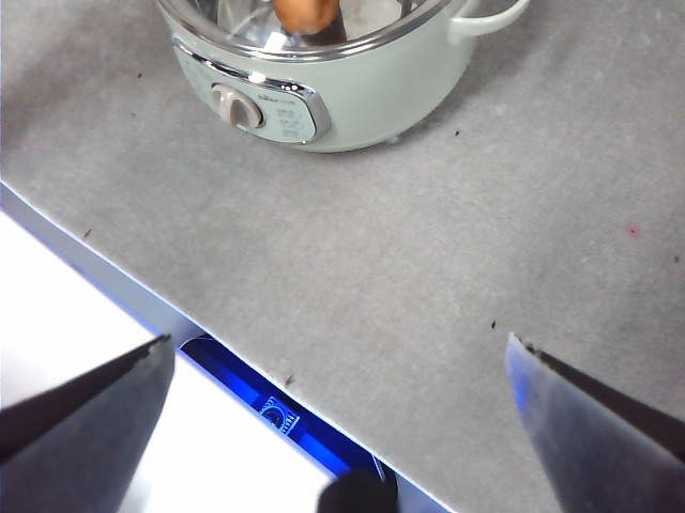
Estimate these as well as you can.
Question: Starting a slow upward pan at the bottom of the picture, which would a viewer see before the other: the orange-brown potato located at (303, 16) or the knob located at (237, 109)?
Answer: The knob.

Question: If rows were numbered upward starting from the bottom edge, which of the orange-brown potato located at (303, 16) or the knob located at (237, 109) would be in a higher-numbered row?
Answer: The orange-brown potato.

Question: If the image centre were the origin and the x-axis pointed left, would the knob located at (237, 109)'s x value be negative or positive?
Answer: Positive.

